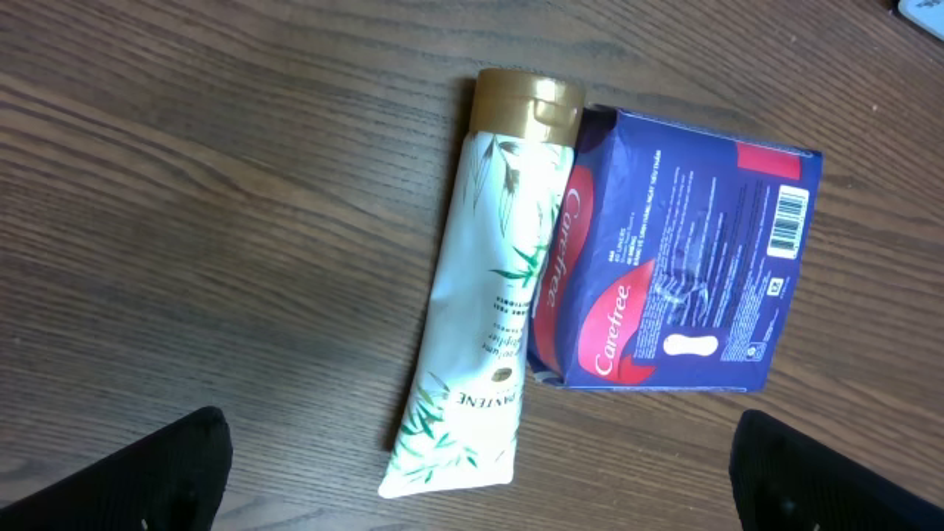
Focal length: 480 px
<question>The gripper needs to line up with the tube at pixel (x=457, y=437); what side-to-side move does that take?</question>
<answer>left 0.7 centimeters</answer>
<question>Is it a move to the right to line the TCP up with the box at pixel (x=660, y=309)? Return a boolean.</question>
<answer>true</answer>
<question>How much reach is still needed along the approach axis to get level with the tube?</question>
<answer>9.8 centimeters</answer>
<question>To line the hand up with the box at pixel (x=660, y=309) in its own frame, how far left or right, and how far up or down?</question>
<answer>right 8.2 centimeters; down 3.7 centimeters</answer>
